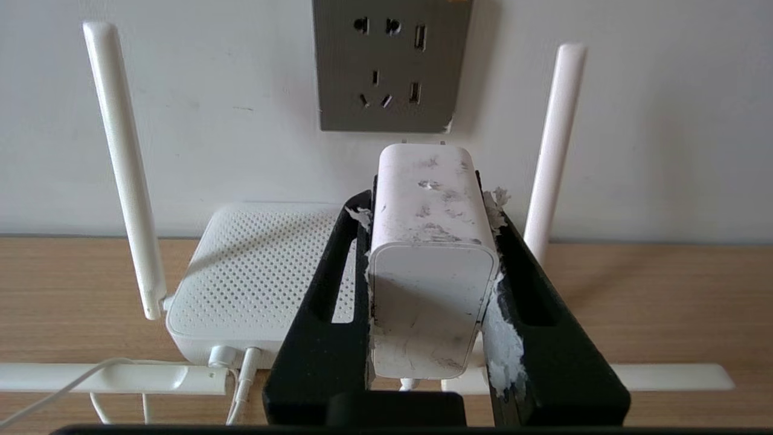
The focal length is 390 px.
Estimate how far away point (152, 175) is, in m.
0.273
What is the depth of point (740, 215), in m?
0.336
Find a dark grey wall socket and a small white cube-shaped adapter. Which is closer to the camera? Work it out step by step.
Dark grey wall socket: at (388, 41), depth ~ 21.8 cm
Small white cube-shaped adapter: at (433, 266), depth ~ 8.9 cm
Comparison: 8.9 < 21.8
Answer: small white cube-shaped adapter
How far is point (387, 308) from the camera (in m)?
0.097
